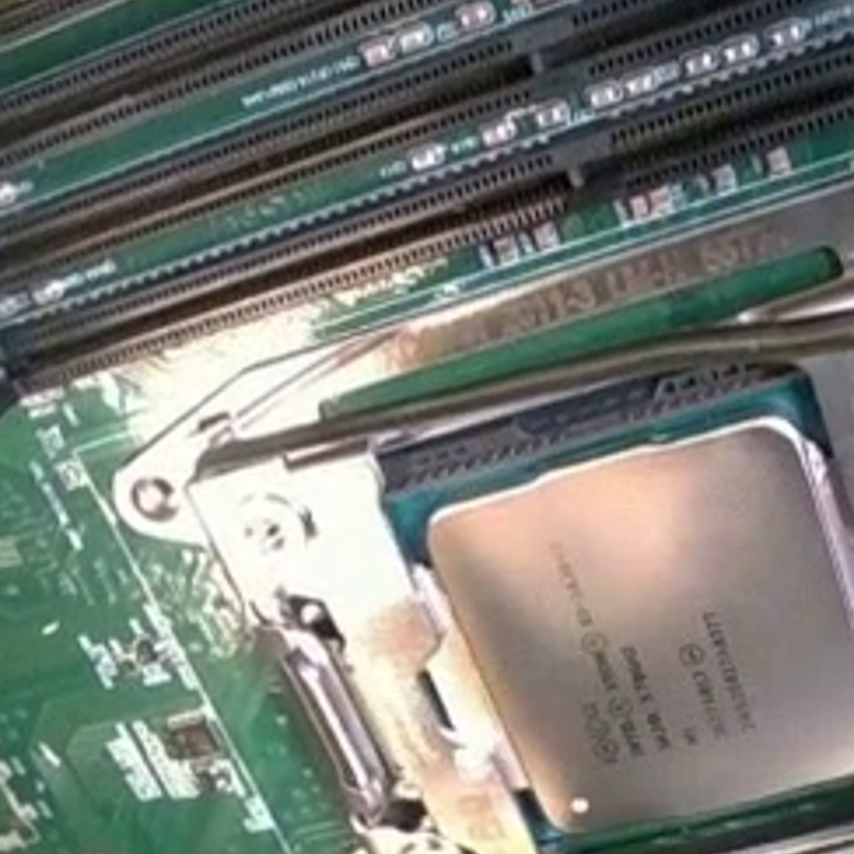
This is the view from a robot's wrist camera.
If the cpu were dragged vertically to the bottom of the photo, would the bottom-left quarter contain it? Answer in JSON. Answer: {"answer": "no"}
To set a cup down as far from the cpu as possible, which side of the image should it go on, left or right? Answer in JSON. Answer: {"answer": "left"}
